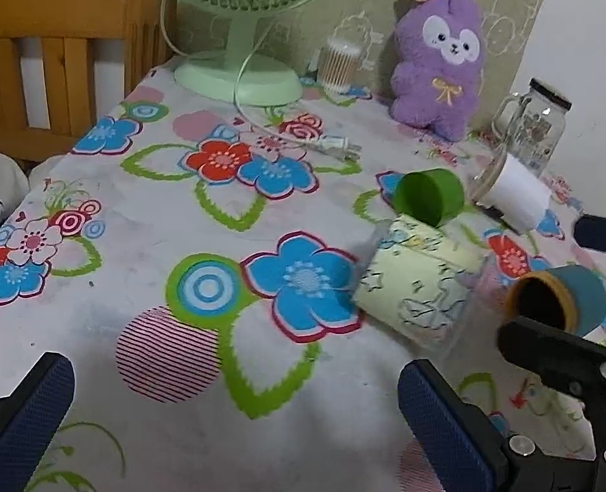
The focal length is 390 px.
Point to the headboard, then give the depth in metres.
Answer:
(20,36), 0.464 metres

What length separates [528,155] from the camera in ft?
1.62

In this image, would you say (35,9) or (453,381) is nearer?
(453,381)

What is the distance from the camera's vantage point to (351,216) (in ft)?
1.07

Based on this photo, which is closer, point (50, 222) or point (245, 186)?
point (50, 222)

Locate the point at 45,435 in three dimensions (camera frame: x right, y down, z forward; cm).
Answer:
(-6.4, 5.0, 7.7)

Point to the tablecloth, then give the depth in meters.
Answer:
(166,437), 0.162 meters

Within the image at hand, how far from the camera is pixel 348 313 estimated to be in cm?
24.9

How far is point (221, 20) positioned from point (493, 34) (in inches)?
17.10

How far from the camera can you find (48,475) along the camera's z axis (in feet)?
0.41

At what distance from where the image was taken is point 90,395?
16.3 cm

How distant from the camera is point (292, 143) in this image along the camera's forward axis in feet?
1.30

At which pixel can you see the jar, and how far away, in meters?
(532,122), 0.475 meters

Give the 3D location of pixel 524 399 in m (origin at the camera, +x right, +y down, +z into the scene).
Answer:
(0.163, 0.107, 0.232)

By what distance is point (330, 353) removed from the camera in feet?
0.73

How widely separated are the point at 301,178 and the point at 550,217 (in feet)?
1.18

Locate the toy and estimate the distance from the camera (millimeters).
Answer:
(440, 68), 471 millimeters

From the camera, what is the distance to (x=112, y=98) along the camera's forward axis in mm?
584

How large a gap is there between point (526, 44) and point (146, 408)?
710 millimetres

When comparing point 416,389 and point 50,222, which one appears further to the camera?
point 50,222

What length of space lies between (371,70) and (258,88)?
0.738 feet
